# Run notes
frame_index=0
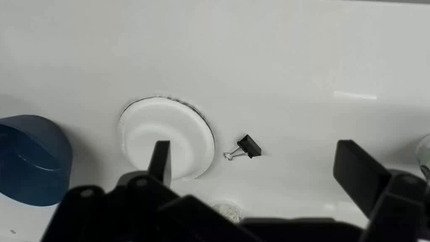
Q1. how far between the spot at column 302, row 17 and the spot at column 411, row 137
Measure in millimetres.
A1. 211mm

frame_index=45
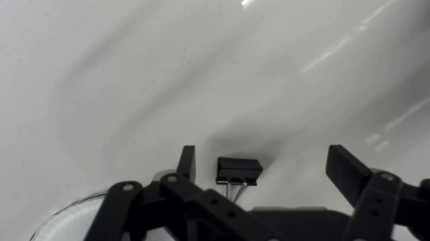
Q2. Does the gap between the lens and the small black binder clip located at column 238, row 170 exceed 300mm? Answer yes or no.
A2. no

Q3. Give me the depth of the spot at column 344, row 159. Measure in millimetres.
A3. 138mm

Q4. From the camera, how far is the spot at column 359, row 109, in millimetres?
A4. 192mm

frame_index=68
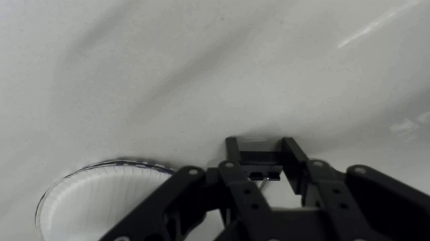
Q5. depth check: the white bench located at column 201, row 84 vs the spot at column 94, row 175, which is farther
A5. the spot at column 94, row 175

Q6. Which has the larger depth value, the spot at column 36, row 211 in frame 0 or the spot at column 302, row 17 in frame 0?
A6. the spot at column 36, row 211 in frame 0

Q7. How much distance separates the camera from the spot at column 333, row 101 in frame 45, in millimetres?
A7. 186mm

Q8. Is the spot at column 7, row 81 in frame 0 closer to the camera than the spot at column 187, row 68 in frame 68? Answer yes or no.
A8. no

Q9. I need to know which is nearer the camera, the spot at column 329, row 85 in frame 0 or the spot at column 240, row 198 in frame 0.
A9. the spot at column 329, row 85 in frame 0

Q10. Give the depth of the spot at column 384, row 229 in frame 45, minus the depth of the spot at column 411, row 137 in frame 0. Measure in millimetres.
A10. -328mm

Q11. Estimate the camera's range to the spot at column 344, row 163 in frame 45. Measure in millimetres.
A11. 138mm

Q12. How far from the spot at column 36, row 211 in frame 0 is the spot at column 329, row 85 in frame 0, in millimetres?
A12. 637mm

